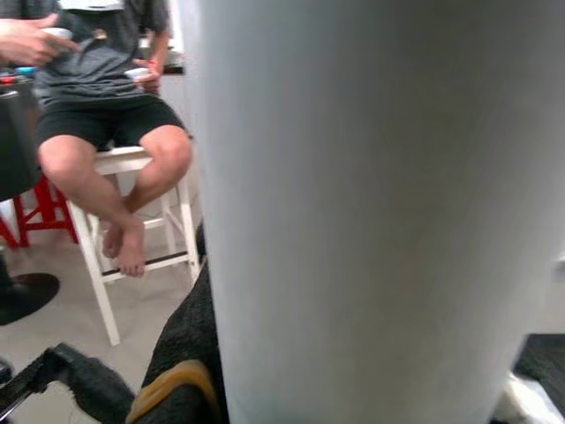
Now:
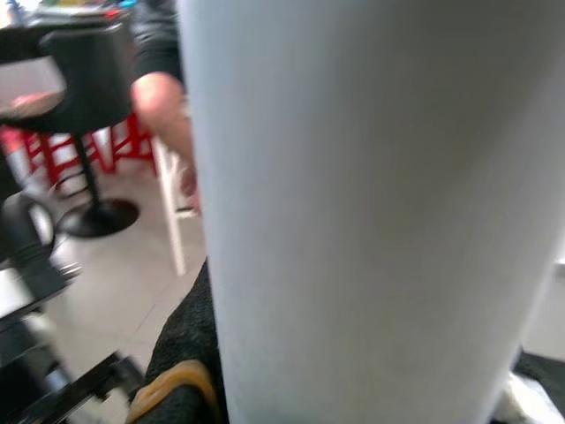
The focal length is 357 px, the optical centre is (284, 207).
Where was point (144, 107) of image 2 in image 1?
[53, 171]
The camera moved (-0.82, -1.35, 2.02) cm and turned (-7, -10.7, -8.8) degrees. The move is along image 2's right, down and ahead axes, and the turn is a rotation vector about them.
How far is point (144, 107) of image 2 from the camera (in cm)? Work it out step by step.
Same point in image 1: (53, 171)
Lens distortion: small
Without the rotation = (53, 171) rotated by (7, 10.7, 8.8) degrees = (144, 104)
Shift in y = 104 - 107 = -3 px, too small to triangulate
Depth by eye: about 86.7 cm
